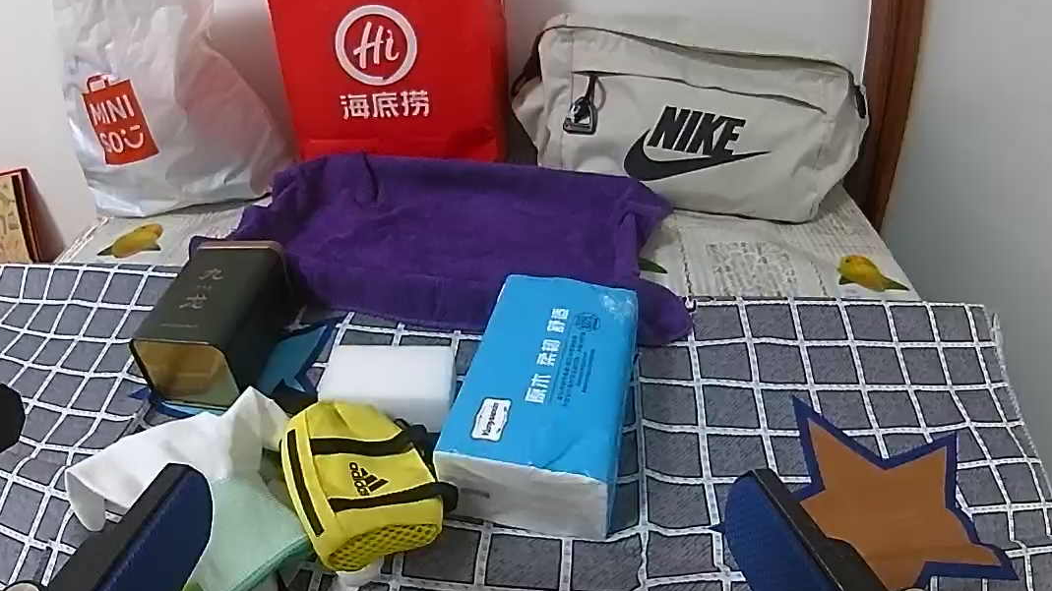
Sweeping your gaze from the left side of the picture, which of the yellow pouch or the blue tissue pack would you notice later? Answer: The blue tissue pack.
If this image were shown on a transparent display and viewed from its back, is the yellow pouch to the right or left of the blue tissue pack? Answer: Right.
